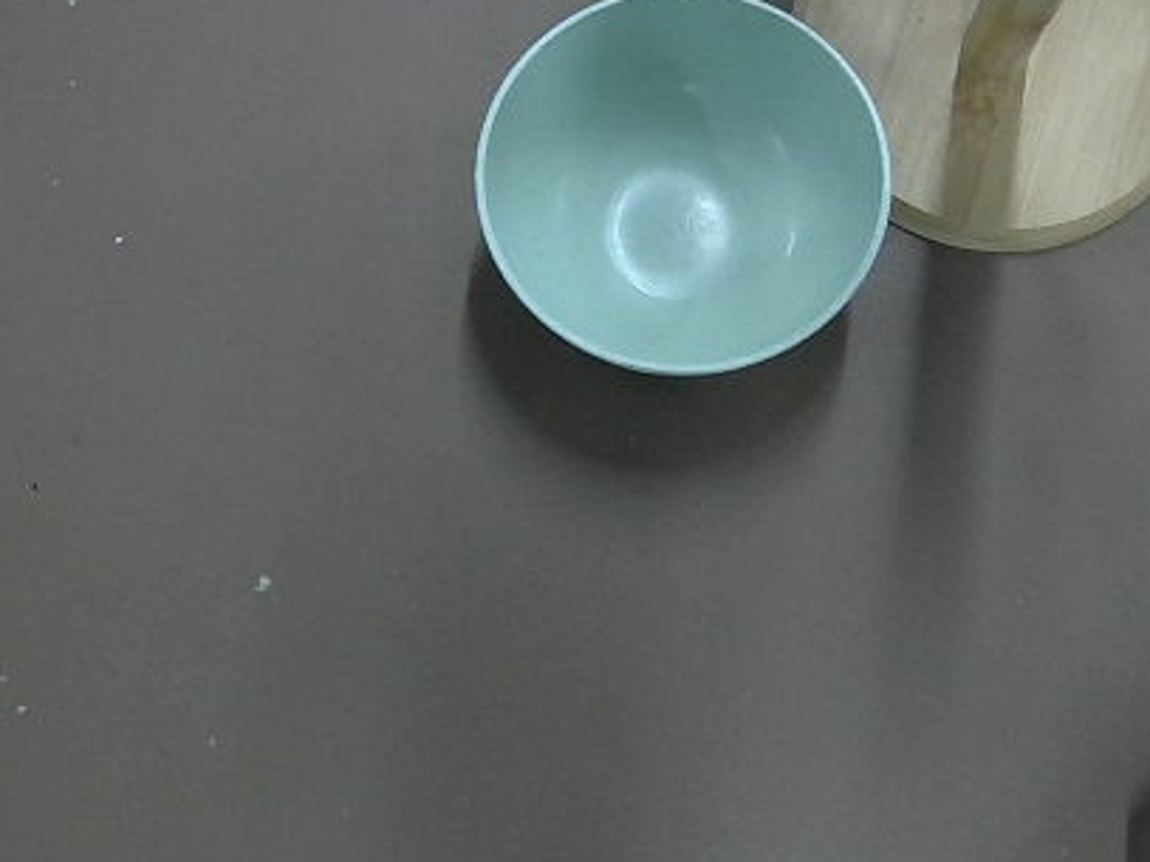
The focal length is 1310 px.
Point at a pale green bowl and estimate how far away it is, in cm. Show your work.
Position in the image: (682, 151)
Endpoints: (476, 182), (888, 182)
Apparent size = 888 − 476 = 412 px
Physical size ≈ 13.4 cm
Depth = focal length × physical size ÷ apparent size = 1310 × 13.4 ÷ 412 = 42.6 cm
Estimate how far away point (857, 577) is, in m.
0.440
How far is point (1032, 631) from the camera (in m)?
0.434
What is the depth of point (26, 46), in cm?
50.6
